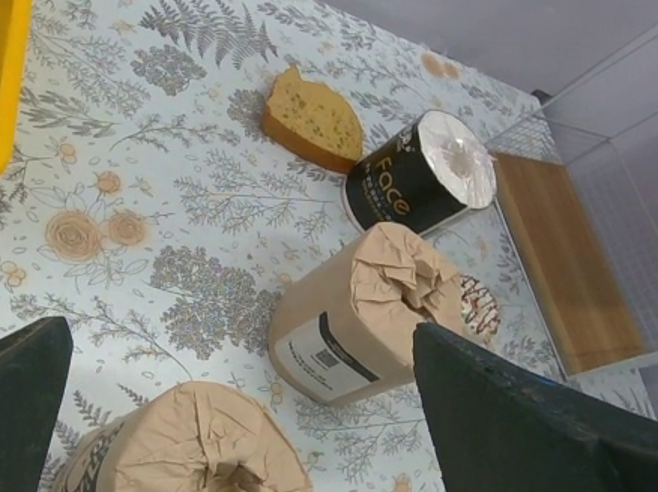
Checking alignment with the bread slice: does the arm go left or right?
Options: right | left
right
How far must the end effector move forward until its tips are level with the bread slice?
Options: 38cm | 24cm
38cm
